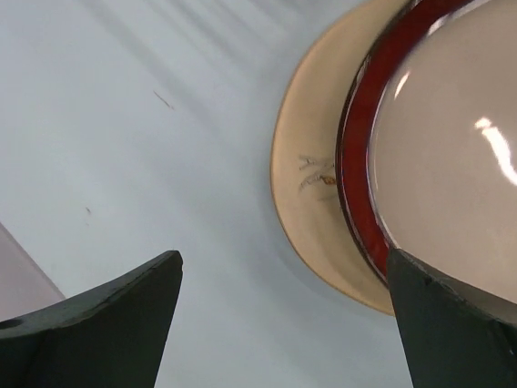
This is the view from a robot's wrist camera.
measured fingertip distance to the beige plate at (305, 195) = 107 millimetres
